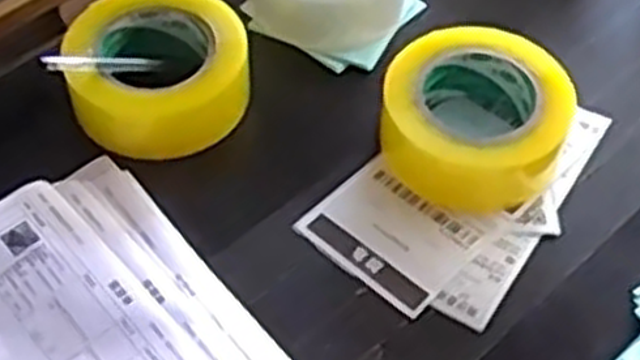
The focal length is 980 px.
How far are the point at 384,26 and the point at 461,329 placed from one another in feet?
0.72

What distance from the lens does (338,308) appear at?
0.58 meters

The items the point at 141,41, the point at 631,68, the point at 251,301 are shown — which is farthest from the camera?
the point at 631,68

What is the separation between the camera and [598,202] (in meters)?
0.63

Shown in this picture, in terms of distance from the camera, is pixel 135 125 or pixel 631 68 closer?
pixel 135 125

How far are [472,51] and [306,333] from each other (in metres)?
0.22

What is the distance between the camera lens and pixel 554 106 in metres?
0.61

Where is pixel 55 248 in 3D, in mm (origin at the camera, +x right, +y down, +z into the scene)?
(-151, 39, 562)

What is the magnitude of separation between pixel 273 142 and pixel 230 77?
0.06m

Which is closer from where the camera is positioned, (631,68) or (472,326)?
(472,326)

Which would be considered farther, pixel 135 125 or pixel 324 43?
pixel 324 43

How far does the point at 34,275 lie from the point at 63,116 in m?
0.12

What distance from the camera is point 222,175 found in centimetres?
62.5

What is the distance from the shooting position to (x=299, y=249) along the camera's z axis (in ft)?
1.96

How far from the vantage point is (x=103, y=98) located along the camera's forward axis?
59.2 centimetres

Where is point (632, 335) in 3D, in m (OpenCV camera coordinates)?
(0.182, 0.091, 0.570)

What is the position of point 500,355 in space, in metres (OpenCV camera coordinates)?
(0.104, 0.101, 0.562)

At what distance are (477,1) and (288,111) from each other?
186 millimetres

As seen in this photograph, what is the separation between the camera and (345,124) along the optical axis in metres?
0.65

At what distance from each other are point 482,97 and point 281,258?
0.595ft

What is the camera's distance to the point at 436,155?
0.59 meters

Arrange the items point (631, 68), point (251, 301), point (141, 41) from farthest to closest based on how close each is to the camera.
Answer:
point (631, 68)
point (141, 41)
point (251, 301)

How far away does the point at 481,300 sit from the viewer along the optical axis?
58.0cm
